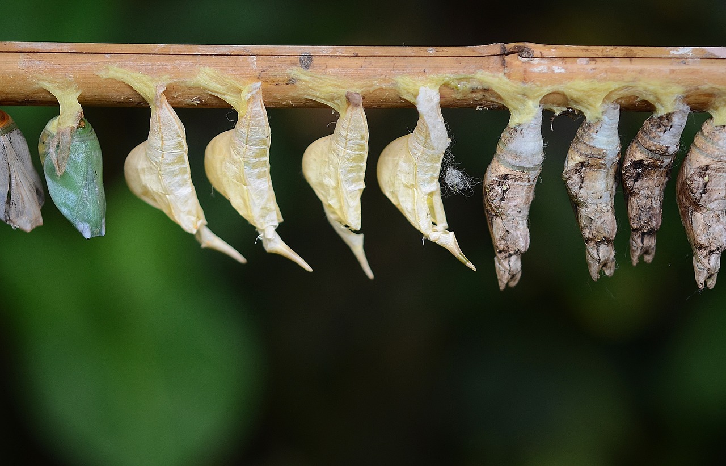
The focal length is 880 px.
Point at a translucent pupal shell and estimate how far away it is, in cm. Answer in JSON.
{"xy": [166, 165], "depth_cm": 18.5}
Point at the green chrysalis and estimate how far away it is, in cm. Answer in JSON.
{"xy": [77, 177], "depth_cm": 18.8}
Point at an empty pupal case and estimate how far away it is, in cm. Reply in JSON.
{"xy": [245, 160], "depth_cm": 18.4}
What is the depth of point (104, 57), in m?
0.177
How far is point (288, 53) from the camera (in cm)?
17.7
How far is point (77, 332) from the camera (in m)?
0.267
